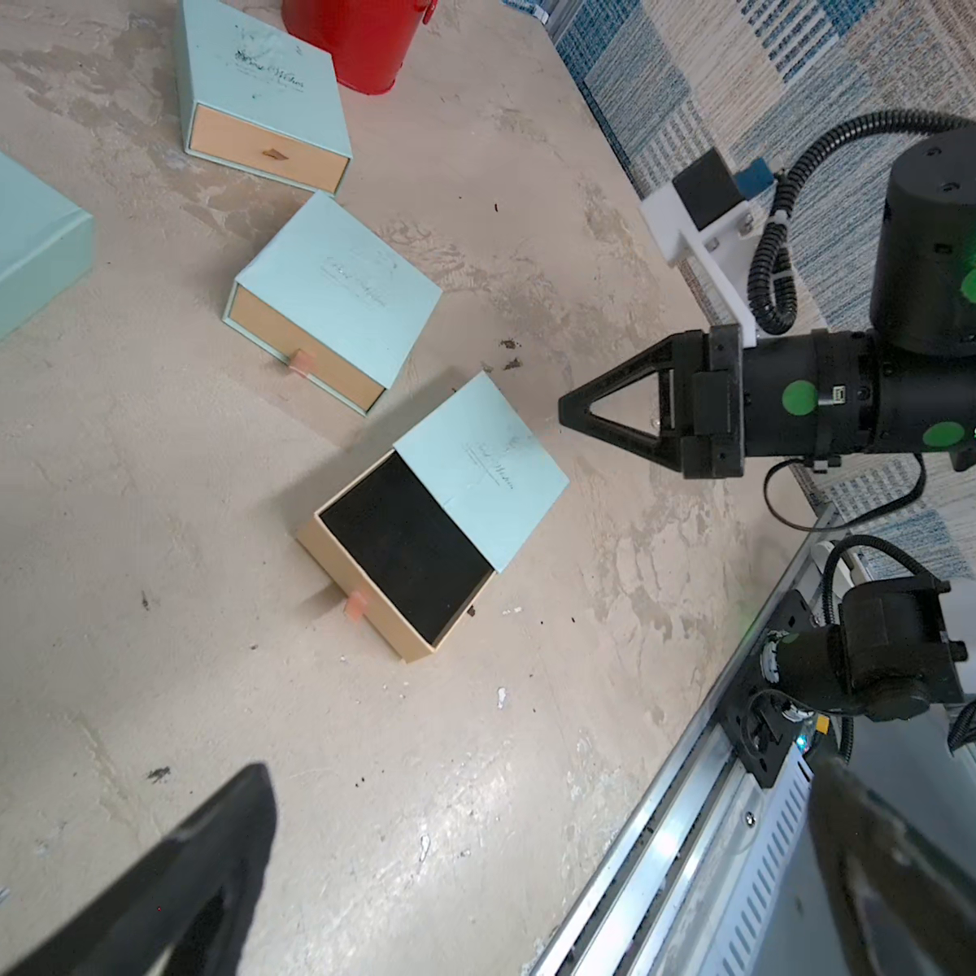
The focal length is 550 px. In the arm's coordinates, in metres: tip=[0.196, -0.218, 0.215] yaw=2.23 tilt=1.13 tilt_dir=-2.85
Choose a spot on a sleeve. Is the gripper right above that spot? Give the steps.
Sleeve: pixel (484, 464)
Going straight down, the gripper lands at: (265, 804)
Error right in the picture ≈ 0.072 m
Error up in the picture ≈ 0.165 m
Picture right, in the arm's axes = (cos(yaw), sin(yaw)) = (cos(2.23), sin(2.23)) = (-0.612, 0.790)
Picture up, in the arm's axes = (-sin(yaw), cos(yaw)) = (-0.790, -0.612)
Move = error right · picture right + error up · picture up = 0.072 · (-0.612, 0.790) + 0.165 · (-0.790, -0.612) = (-0.174, -0.044) m
New position = tip + move = (0.196, -0.218) + (-0.174, -0.044) = (0.022, -0.262) m
Distance to move = √((-0.174)² + (-0.044)²) = 0.179 m
Lined up (within 0.02 m)? 0.179 ≥ 0.02, so no
